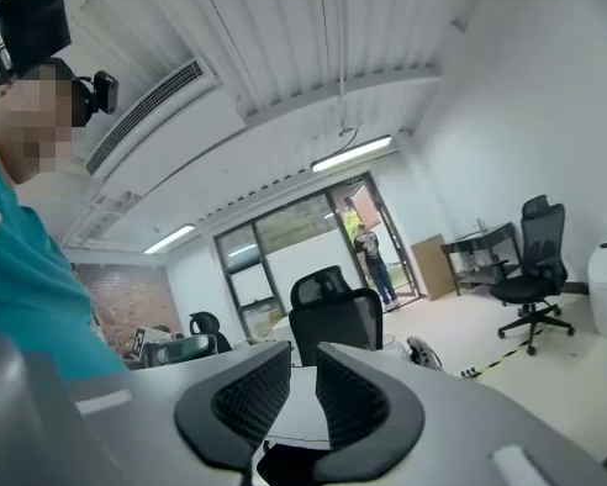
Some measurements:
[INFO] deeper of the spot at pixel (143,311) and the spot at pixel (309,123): spot at pixel (143,311)
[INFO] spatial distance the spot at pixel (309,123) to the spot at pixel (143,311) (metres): 4.14
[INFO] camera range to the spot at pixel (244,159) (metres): 2.42
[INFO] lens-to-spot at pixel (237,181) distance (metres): 2.84
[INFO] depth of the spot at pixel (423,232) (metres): 2.87
